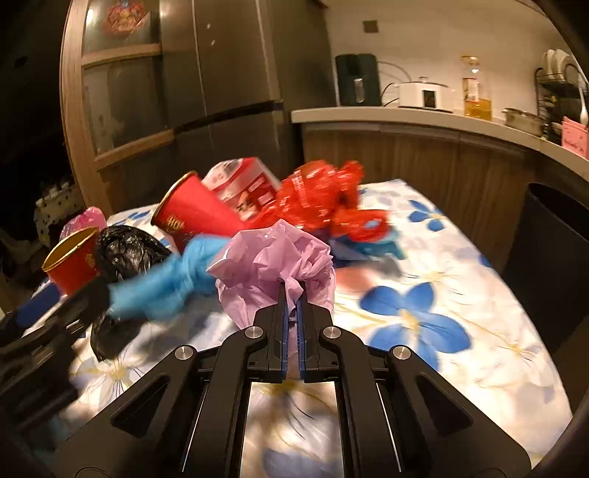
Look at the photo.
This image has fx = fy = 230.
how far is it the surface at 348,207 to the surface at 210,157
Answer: about 0.972 m
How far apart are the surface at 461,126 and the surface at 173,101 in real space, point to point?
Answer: about 1.313 m
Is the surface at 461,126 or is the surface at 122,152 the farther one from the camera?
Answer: the surface at 122,152
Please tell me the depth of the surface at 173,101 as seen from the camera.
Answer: about 0.930 m
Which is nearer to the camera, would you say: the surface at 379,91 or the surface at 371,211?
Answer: the surface at 371,211
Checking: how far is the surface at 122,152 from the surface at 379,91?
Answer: about 1.347 m
